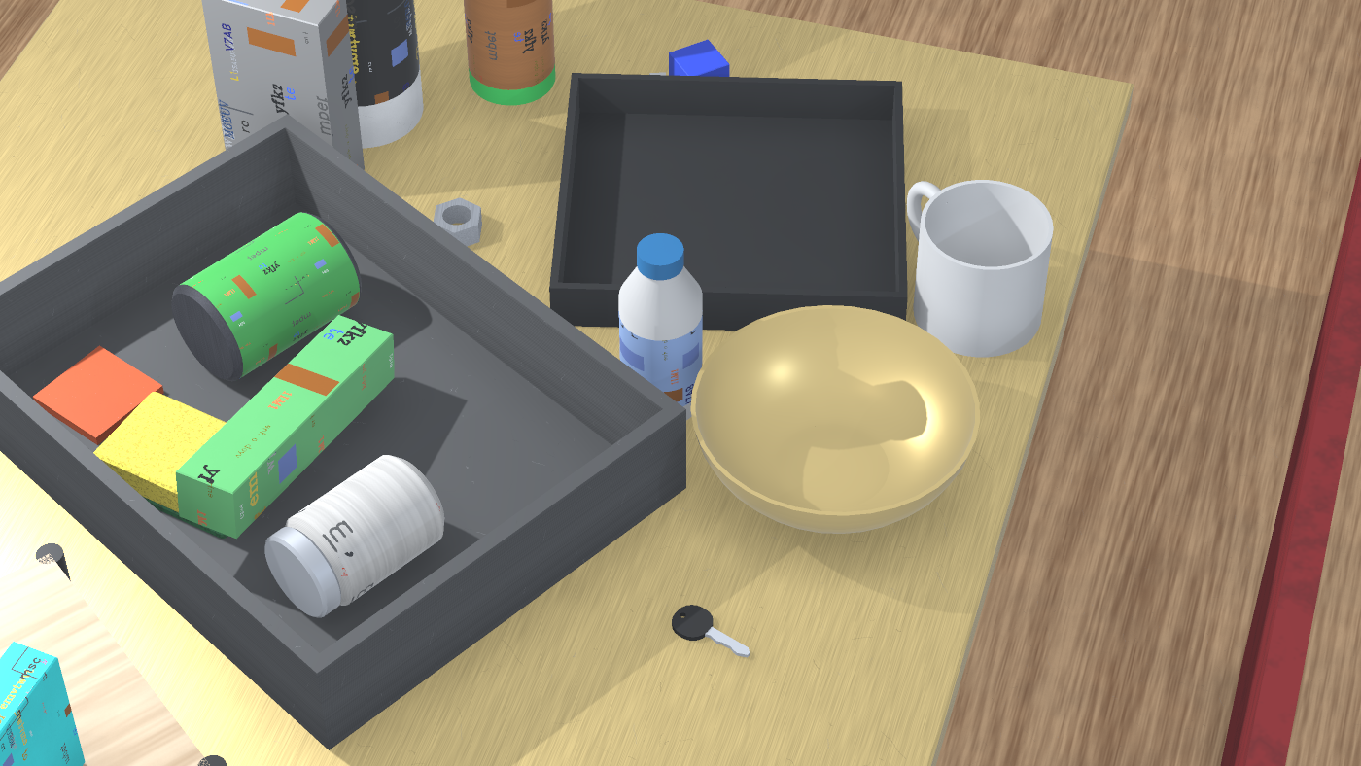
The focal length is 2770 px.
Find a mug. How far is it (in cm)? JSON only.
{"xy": [980, 237], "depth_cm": 192.1}
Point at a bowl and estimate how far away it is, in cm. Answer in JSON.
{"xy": [834, 417], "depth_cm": 183.9}
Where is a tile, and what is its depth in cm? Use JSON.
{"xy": [96, 394], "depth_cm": 184.7}
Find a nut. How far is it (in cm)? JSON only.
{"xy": [460, 215], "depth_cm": 197.2}
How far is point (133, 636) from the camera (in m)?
1.717
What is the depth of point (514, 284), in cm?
182.7
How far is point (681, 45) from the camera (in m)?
2.116
